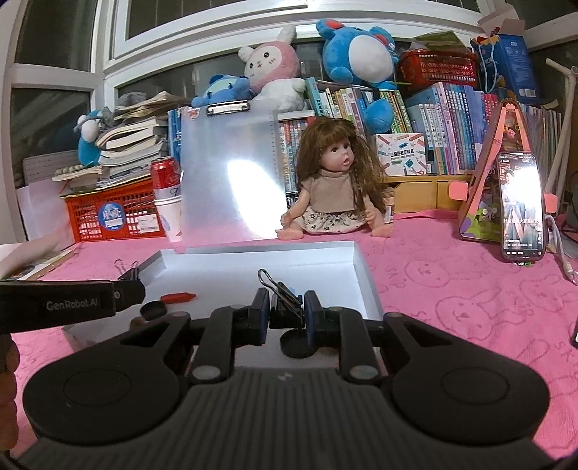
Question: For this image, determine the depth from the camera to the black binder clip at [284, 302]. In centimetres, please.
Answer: The black binder clip at [284, 302] sits about 13.1 cm away.

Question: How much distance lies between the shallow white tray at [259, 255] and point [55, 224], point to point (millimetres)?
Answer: 664 mm or so.

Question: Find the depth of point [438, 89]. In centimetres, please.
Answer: It's 50.3 cm away.

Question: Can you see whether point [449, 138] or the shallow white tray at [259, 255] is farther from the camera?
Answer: Point [449, 138] is more distant.

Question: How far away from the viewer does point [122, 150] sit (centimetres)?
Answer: Roughly 55.9 cm.

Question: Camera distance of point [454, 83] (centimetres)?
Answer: Maybe 51.1 cm.

